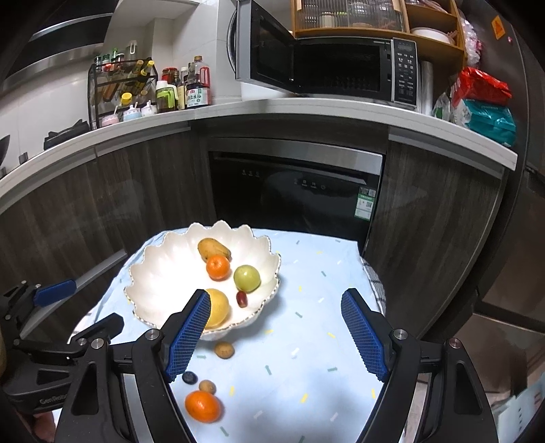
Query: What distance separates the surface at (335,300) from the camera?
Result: The camera is 0.353 metres from the surface at (335,300).
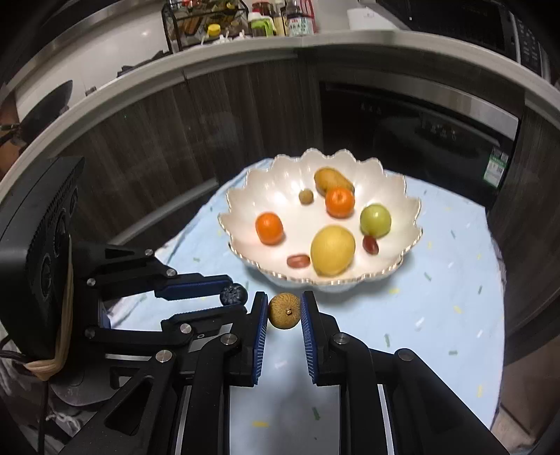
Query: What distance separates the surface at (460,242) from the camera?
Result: The camera is 0.268 metres from the surface at (460,242).
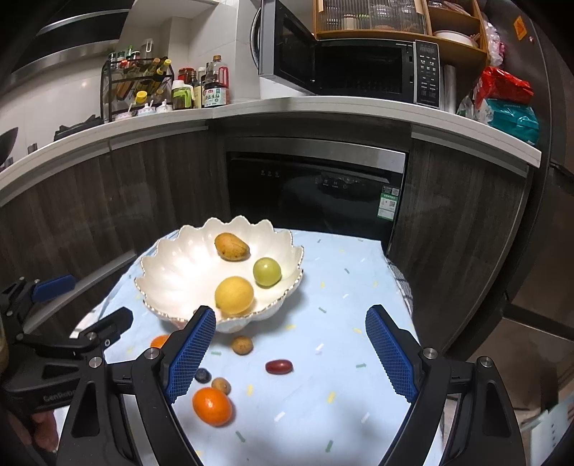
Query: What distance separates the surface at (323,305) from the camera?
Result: The camera is 0.343 metres from the surface at (323,305).
